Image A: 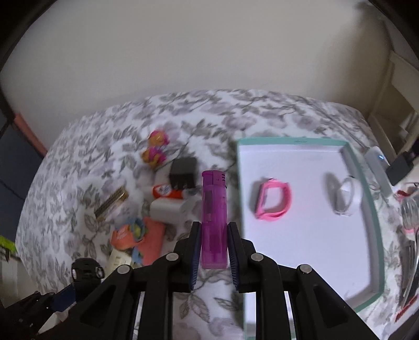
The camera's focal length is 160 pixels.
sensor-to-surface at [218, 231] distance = 115 mm.
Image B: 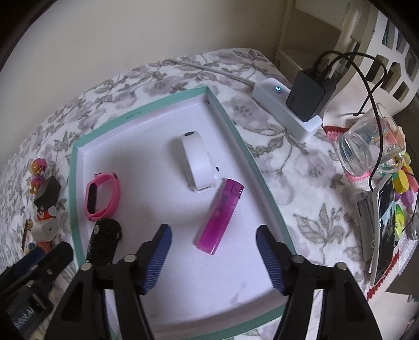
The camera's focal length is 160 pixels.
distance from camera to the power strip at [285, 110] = 189 mm.
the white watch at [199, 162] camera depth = 140 mm.
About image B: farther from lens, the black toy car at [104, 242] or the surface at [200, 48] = The surface at [200, 48].
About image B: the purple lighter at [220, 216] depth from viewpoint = 158 mm.
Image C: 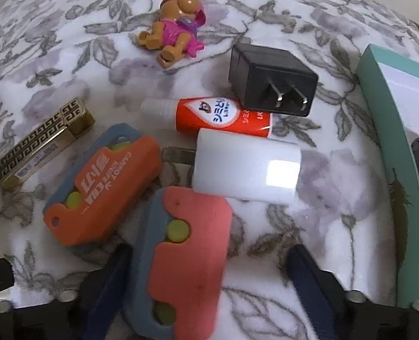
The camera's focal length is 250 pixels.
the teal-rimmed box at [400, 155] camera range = 115 mm.
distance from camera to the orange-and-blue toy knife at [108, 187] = 108 mm.
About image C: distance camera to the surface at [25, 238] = 115 mm.
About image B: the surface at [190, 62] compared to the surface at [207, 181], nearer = The surface at [207, 181].
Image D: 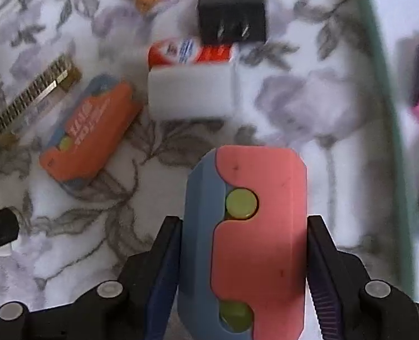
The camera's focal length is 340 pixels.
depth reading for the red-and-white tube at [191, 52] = 188 mm.
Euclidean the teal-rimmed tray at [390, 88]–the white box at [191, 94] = 97 mm.
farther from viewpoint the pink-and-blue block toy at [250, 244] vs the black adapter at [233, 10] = The black adapter.
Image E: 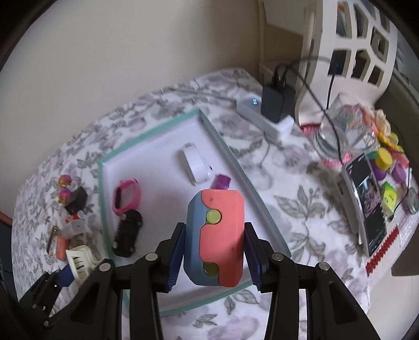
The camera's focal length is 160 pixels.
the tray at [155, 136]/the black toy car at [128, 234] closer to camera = The black toy car.
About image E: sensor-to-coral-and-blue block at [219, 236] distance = 103 mm.
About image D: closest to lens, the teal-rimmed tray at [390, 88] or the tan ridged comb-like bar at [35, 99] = The teal-rimmed tray.
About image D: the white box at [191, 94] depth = 156 mm.
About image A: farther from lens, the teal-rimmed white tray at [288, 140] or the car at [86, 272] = The teal-rimmed white tray.
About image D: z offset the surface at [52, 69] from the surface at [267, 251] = 112 mm.
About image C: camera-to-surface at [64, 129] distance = 132 mm.
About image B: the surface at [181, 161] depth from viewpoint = 189 mm.
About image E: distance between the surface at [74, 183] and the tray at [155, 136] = 247 mm.
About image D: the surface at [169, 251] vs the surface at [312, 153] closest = The surface at [169, 251].
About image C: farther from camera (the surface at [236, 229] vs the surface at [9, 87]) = The surface at [9, 87].
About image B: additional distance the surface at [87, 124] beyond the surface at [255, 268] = 77 mm.
